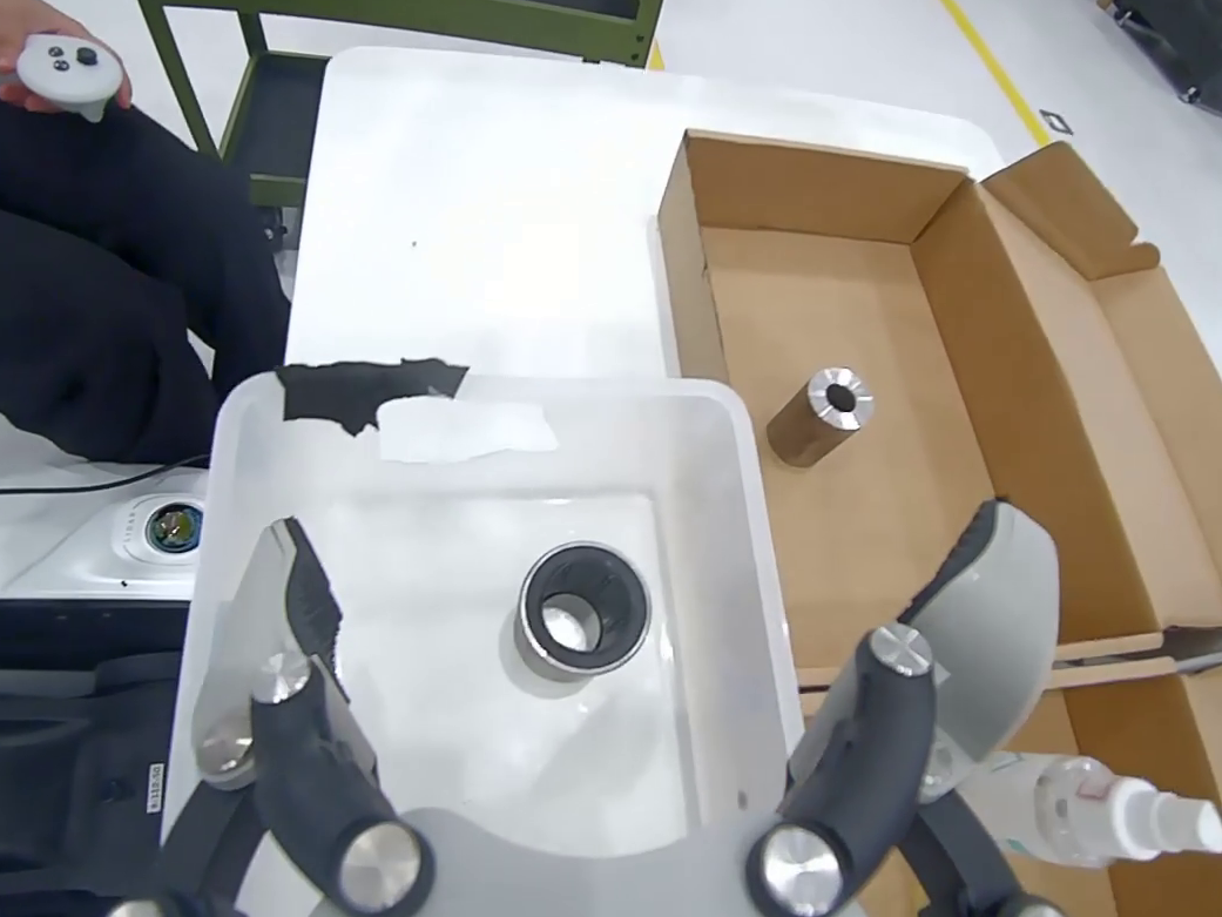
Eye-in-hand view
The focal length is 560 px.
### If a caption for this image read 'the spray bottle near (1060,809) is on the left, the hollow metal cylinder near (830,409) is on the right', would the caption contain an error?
yes

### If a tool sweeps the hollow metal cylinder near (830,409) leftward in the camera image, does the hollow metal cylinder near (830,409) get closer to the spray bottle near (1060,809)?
no

